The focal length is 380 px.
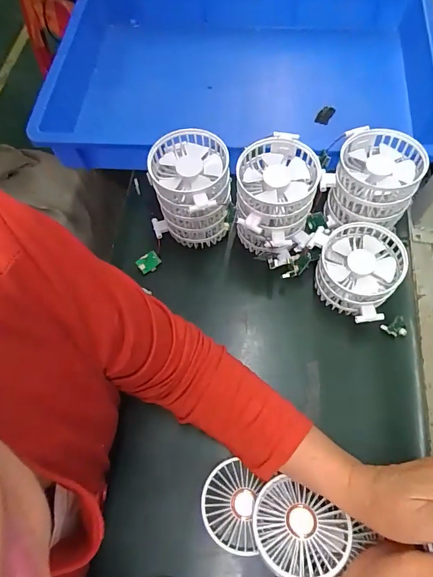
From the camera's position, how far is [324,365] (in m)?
0.457

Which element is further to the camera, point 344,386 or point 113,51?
point 113,51

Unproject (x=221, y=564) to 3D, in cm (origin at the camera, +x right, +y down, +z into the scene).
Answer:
(0.5, 27.5, 37.8)

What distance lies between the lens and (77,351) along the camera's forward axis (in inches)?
9.90

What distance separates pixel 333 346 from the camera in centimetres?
46.2

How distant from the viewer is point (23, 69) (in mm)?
1610

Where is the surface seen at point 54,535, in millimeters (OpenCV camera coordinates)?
(-115, 177, 271)

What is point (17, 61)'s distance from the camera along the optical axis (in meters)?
1.595

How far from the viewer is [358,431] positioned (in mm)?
420

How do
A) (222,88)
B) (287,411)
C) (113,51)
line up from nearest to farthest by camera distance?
1. (287,411)
2. (113,51)
3. (222,88)

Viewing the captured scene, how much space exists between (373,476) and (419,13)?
0.739 m

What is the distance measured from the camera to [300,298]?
487 mm

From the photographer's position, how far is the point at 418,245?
506 mm

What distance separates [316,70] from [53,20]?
3.082ft

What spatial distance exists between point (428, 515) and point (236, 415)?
0.170 m

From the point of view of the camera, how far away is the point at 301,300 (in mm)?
486

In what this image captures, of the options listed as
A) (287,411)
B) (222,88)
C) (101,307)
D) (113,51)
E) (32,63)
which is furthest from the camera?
(32,63)

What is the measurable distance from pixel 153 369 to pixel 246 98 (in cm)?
64.4

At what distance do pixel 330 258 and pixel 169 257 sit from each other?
21.0 cm

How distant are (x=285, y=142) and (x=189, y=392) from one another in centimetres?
29.6

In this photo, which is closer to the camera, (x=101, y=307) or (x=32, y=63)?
(x=101, y=307)

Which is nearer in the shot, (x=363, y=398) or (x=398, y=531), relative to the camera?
(x=398, y=531)

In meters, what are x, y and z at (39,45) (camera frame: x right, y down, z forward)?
(-0.630, -0.865, 1.348)
